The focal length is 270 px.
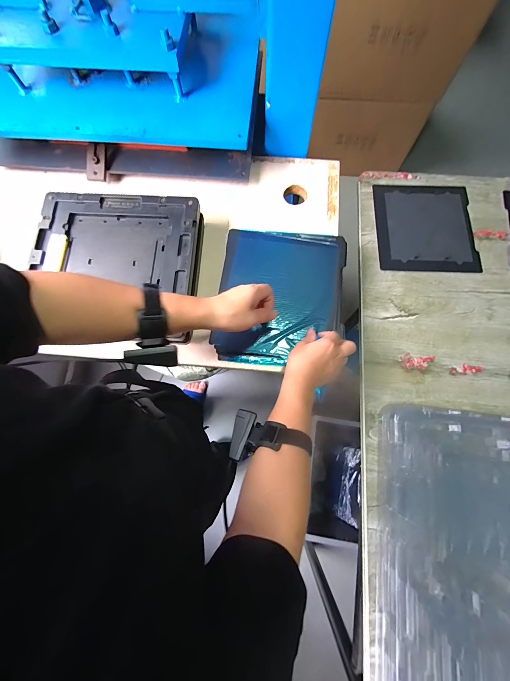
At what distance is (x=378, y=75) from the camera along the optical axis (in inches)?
40.98

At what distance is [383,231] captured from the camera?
2.120 ft

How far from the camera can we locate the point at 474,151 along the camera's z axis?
4.048 ft

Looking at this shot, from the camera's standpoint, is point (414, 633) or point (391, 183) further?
point (391, 183)

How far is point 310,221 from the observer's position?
23.35 inches

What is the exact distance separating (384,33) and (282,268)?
41.83 inches

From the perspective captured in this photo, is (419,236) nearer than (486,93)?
Yes

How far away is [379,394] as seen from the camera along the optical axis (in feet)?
1.803

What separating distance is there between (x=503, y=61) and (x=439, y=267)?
113.2 cm

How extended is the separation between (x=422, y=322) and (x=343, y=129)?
110.5cm

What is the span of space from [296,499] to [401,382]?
0.375 metres

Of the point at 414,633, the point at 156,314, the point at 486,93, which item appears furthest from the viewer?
the point at 486,93

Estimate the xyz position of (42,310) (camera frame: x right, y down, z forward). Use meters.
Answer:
(-0.223, -0.031, 0.286)

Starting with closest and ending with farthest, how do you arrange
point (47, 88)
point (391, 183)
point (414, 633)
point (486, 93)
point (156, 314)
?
point (156, 314), point (414, 633), point (47, 88), point (391, 183), point (486, 93)

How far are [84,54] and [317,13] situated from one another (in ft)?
1.249

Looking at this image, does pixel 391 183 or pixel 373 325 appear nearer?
pixel 373 325

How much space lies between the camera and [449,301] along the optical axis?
23.55 inches

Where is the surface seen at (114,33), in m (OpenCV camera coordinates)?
(-0.231, -0.504, 0.448)

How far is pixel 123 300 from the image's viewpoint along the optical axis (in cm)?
32.1

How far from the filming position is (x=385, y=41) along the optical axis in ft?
3.112

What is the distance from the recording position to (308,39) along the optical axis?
43.5cm

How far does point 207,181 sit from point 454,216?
22.96 inches

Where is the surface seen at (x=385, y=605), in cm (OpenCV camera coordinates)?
(21.2, 42.8, 44.0)
